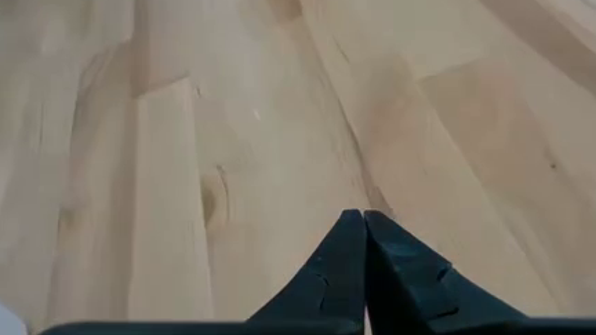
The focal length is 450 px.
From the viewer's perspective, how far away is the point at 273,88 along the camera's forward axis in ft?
0.94

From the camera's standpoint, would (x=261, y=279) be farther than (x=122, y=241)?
No

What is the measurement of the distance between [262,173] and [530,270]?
0.461 feet

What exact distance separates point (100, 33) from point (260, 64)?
17.8 cm

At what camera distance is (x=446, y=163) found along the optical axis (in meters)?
0.22

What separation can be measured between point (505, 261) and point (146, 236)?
181mm

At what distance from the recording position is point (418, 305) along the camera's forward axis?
63 millimetres

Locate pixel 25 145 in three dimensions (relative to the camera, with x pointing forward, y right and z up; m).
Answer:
(0.331, -0.196, 0.016)

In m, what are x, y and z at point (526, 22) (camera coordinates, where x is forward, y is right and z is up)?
(0.257, 0.137, 0.087)

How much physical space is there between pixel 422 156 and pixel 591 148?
7.8cm

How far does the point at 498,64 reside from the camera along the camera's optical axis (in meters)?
0.24

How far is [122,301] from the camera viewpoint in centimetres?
22.9

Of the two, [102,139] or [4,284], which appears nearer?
[4,284]

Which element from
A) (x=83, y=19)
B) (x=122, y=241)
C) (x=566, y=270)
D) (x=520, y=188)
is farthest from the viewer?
(x=83, y=19)

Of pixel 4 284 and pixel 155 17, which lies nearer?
pixel 4 284

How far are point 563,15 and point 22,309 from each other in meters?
0.34

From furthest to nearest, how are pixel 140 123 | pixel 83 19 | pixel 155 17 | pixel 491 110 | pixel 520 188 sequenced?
1. pixel 83 19
2. pixel 155 17
3. pixel 140 123
4. pixel 491 110
5. pixel 520 188

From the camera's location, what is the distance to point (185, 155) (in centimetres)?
27.7

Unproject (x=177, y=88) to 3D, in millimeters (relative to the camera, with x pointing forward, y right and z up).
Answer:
(317, -84, 55)

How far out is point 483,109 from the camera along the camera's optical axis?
230 mm

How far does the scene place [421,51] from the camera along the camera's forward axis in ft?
0.88

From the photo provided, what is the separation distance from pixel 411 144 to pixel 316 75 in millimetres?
85

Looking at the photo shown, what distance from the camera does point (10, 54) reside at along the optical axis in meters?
0.42
